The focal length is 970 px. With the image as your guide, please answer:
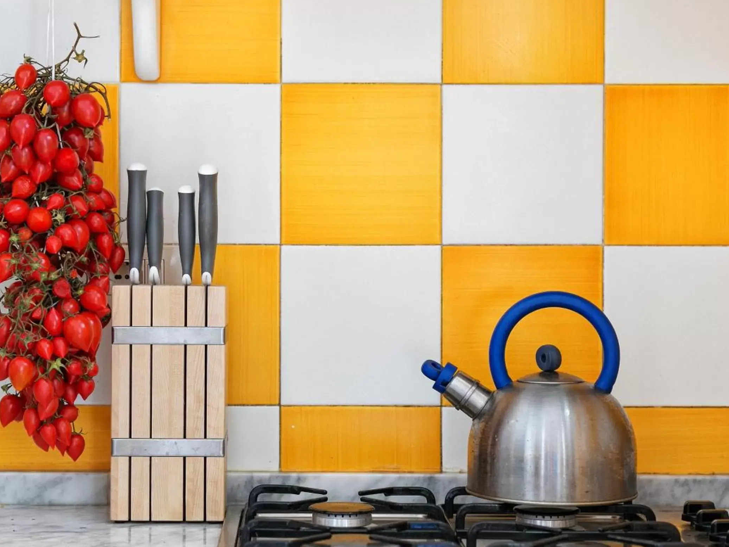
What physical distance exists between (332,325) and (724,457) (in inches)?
25.8

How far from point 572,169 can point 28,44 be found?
88cm

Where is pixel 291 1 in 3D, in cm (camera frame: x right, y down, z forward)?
(-11, -43, 152)

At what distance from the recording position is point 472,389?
4.54 feet

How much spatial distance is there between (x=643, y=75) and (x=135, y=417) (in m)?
0.94

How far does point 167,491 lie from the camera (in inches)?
53.7

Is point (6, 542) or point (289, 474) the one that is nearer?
point (6, 542)

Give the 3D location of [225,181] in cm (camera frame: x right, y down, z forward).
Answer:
(-22, -14, 152)

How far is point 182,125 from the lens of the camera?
1518 millimetres

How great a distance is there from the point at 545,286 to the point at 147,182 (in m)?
0.65

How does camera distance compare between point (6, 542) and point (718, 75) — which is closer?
point (6, 542)

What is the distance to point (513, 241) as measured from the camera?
154 cm

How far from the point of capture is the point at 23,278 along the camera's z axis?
1.32m

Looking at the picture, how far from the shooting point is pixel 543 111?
1543mm

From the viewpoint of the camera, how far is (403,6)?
1532 mm

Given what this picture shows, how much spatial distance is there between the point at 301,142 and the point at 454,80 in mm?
261

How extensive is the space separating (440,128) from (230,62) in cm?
35

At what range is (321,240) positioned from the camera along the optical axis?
5.00ft

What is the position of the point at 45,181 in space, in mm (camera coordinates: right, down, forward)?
(-448, -129, 1346)

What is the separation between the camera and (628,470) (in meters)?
1.32
